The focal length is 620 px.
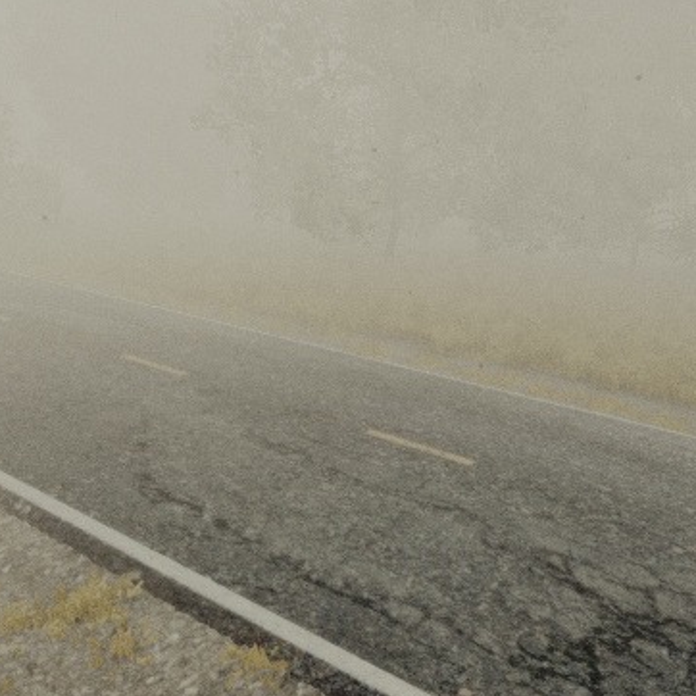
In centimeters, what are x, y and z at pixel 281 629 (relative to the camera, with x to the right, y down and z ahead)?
(-51, 219, 460)

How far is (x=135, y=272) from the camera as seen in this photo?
1893cm

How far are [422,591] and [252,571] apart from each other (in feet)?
4.83

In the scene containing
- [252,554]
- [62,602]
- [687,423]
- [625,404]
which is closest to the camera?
[62,602]

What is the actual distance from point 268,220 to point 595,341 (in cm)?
3375

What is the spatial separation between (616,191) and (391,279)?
1197cm

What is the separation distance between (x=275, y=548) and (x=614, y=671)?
2923 millimetres

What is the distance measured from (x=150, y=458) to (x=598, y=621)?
4.97 m

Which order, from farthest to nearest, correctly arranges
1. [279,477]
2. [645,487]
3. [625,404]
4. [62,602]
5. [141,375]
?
[625,404], [141,375], [645,487], [279,477], [62,602]

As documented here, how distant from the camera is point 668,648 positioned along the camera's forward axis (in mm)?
4614

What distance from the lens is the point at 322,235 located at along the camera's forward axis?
79.6 feet

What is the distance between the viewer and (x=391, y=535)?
5.87 meters

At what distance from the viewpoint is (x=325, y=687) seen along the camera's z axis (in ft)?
13.7

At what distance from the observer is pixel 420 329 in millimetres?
14398

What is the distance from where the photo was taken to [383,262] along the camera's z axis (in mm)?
25881

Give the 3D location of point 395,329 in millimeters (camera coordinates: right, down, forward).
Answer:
(1163, -390, 15327)

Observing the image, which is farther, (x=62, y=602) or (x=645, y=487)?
(x=645, y=487)

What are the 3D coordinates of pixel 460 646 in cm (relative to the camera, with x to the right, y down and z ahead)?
(85, 228, 451)

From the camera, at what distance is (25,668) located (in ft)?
13.9

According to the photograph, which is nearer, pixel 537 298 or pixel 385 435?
pixel 385 435

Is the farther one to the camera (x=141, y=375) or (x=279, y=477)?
(x=141, y=375)

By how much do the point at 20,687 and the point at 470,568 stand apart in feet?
12.0
